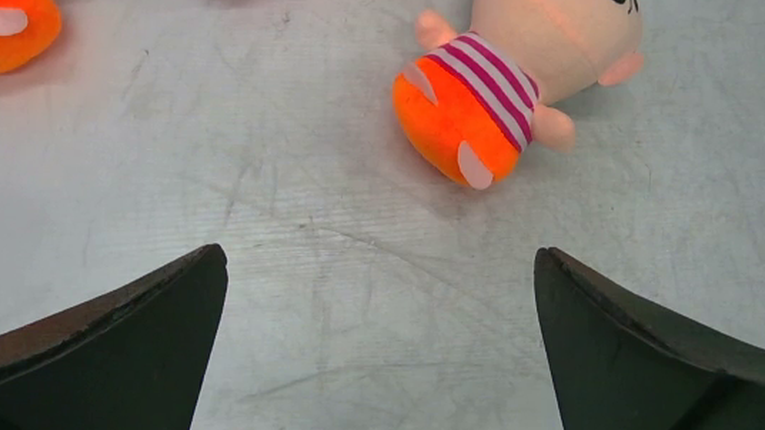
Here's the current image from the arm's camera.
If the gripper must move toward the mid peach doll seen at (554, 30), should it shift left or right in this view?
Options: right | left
right
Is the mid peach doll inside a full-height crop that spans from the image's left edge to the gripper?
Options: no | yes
no
